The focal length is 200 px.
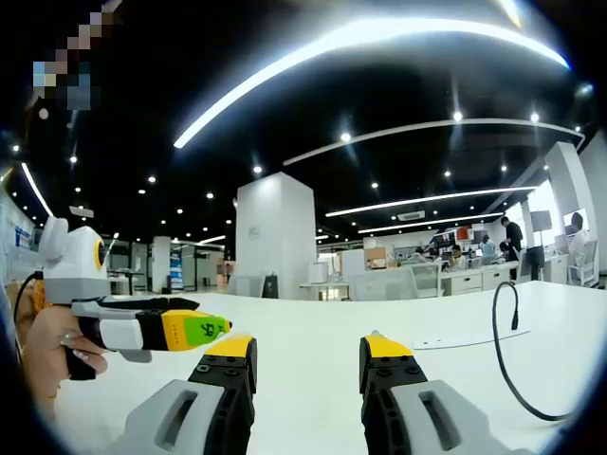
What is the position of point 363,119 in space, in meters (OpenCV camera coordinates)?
(0.799, -1.680, 2.347)

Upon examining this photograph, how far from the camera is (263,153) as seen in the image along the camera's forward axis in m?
3.034

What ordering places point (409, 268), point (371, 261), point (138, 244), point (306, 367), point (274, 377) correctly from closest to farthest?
1. point (274, 377)
2. point (306, 367)
3. point (409, 268)
4. point (371, 261)
5. point (138, 244)

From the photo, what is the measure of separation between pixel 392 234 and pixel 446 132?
3276 mm

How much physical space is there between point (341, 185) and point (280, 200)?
1913 millimetres

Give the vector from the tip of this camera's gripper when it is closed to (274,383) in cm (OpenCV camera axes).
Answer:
(-6.1, 17.1, 12.9)

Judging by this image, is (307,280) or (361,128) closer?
(361,128)

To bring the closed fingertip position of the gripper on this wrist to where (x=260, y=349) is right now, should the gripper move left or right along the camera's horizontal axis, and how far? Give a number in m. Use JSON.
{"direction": "left", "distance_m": 0.118}

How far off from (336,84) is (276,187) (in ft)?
5.797

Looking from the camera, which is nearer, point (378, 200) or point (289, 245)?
point (289, 245)

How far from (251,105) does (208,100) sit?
0.566m

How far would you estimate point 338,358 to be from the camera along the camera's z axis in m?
0.345

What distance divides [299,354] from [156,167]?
156.55 inches

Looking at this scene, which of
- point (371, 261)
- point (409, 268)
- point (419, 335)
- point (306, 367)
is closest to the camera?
point (306, 367)

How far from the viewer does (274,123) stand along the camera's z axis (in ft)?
7.893

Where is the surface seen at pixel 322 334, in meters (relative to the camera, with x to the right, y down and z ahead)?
(0.047, 0.262, 0.518)

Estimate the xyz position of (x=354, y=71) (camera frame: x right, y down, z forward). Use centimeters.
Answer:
(52.2, -184.1, 155.7)

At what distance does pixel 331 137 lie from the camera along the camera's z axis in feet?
9.062

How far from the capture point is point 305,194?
3591mm

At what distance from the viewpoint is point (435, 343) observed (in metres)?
0.314

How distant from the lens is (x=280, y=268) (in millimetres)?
2814

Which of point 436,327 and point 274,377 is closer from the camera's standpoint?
point 274,377

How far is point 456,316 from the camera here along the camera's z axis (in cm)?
45.4

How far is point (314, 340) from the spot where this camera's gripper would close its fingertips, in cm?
39.3

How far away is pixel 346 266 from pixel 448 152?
9.661ft

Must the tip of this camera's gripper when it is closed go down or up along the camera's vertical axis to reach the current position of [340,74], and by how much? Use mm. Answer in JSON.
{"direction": "up", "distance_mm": 1878}

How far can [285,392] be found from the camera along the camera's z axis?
0.753 feet
